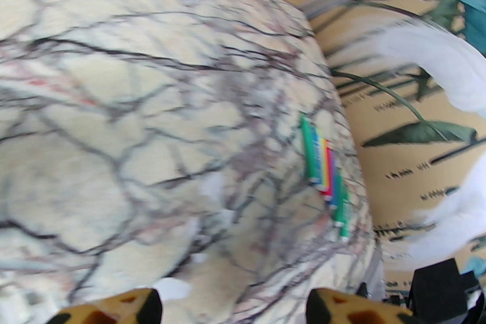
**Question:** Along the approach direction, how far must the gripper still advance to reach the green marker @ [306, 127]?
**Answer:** approximately 35.7 cm

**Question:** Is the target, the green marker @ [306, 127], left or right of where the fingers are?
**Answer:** right

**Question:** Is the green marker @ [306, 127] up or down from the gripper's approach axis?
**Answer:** down

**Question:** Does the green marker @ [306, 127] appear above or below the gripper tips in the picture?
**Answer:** above

